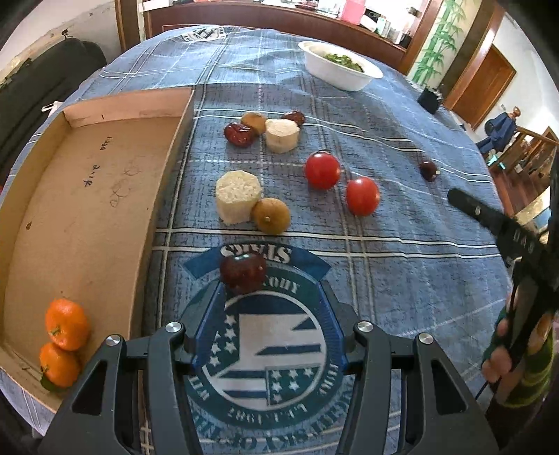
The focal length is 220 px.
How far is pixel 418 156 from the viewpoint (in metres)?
0.238

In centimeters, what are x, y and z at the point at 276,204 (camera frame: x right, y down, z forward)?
(0.5, -1.7, 14.8)

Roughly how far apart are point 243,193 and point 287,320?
0.090 m

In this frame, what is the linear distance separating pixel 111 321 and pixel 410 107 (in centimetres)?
57.2

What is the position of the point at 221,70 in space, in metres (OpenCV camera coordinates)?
(-0.075, -0.251, 0.266)

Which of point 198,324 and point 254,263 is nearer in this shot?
point 198,324

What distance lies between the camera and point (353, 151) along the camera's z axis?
21.8 centimetres

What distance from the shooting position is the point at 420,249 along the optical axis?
0.178m

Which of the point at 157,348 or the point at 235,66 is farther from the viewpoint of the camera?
the point at 235,66

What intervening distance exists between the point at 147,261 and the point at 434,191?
32.5 centimetres

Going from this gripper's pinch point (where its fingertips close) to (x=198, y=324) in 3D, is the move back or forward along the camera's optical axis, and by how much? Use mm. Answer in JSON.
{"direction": "back", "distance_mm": 51}

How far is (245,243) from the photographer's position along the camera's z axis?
156 mm

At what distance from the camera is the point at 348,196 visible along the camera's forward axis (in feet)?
0.563

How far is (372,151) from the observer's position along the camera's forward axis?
0.752 ft

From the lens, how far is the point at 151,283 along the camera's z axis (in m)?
0.132

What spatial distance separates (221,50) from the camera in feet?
1.033

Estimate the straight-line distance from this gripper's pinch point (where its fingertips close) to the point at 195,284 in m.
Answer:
0.050

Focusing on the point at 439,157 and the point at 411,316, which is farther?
the point at 439,157

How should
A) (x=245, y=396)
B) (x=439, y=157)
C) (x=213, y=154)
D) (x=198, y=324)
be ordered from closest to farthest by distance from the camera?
(x=198, y=324)
(x=245, y=396)
(x=213, y=154)
(x=439, y=157)

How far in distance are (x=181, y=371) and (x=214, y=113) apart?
0.800 feet

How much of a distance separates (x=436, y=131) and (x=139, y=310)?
536 mm

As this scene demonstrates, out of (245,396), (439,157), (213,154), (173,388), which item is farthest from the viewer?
(439,157)

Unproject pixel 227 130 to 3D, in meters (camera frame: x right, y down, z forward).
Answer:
(-0.039, -0.094, 0.187)

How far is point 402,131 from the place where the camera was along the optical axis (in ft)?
0.895

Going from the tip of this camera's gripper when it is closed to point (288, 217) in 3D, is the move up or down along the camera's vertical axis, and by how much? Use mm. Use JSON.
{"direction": "up", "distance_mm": 44}

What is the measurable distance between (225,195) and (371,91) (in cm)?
38.7

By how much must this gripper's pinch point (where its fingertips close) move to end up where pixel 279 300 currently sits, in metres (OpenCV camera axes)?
(0.007, 0.013, 0.011)
